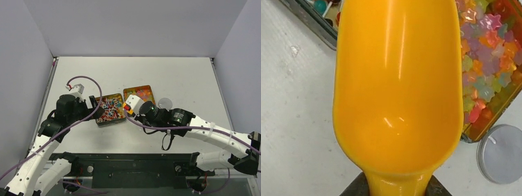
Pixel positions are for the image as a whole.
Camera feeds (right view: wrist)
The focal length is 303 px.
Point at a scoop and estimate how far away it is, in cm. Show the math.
Position in the image: (395, 78)
Opposite edges: (337, 140), (458, 140)
Span in the image = 458 - 337 = 121 px
Actual span: about 5.1 cm
Depth = focal length * actual span / span in the image = 303 * 5.1 / 121 = 12.8 cm
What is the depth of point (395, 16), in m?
0.148
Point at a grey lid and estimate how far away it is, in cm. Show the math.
Position in the image: (504, 154)
Opposite edges: (503, 124), (503, 184)
Span in the image = 184 - 124 = 60 px
Actual span: about 8.4 cm
Depth = focal length * actual span / span in the image = 303 * 8.4 / 60 = 42.4 cm
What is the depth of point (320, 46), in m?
0.336
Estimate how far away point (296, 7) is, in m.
0.306
